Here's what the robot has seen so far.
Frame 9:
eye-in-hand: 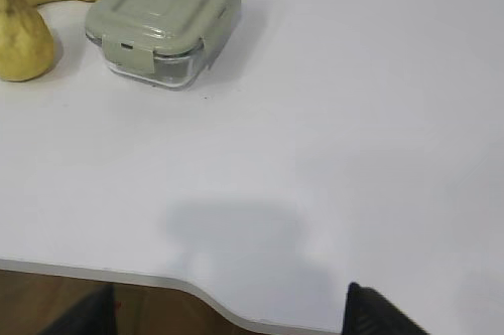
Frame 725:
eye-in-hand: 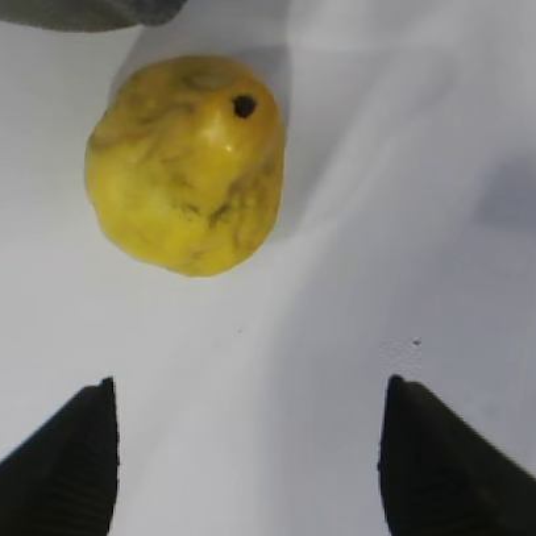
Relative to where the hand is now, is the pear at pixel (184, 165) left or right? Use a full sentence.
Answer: Relative to the gripper, the pear at pixel (184, 165) is on the left.
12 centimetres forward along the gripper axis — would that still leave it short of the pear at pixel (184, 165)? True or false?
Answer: False.
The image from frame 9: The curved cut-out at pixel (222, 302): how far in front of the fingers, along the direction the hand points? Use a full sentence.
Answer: Counting only the direction the gripper points, the curved cut-out at pixel (222, 302) is ahead of the jaw tips by 17.5 centimetres.
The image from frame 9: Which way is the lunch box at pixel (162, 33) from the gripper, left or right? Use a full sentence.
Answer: The lunch box at pixel (162, 33) lies to the gripper's left.
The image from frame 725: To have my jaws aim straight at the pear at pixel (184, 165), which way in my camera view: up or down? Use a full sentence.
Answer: For the jaws to point directly at the pear at pixel (184, 165), the camera frame direction is up.
